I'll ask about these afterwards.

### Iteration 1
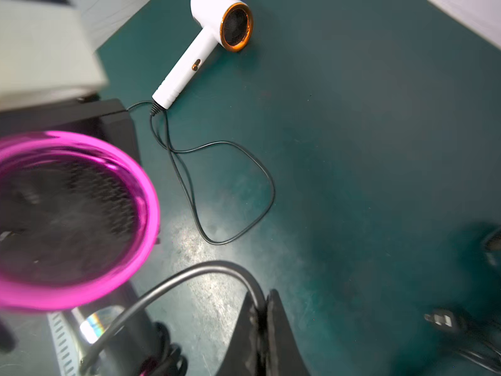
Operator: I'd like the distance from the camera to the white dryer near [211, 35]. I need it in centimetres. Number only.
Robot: 40.4
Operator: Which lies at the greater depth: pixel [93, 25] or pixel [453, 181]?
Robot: pixel [93, 25]
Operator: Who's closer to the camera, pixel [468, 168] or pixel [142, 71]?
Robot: pixel [468, 168]
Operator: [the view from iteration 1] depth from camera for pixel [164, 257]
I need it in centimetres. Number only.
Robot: 38.2

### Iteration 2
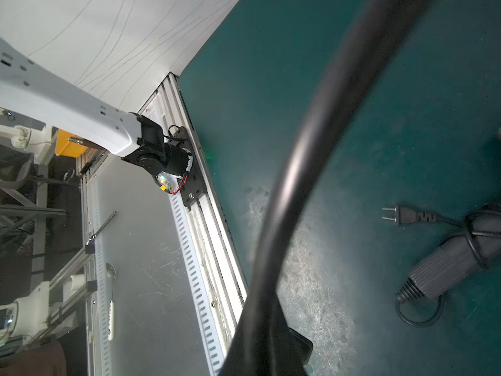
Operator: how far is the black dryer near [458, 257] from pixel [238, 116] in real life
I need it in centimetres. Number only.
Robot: 42.8
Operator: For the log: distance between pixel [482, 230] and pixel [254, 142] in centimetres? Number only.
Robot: 35.2
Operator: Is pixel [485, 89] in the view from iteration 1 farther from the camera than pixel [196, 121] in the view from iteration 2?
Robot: no
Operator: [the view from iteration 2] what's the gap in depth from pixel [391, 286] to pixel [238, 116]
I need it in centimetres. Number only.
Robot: 21.1
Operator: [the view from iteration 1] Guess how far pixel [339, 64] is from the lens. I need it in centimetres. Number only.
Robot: 36.8
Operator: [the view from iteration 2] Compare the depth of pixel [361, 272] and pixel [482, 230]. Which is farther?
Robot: pixel [361, 272]
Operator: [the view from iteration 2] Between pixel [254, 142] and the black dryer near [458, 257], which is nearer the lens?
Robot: black dryer near [458, 257]
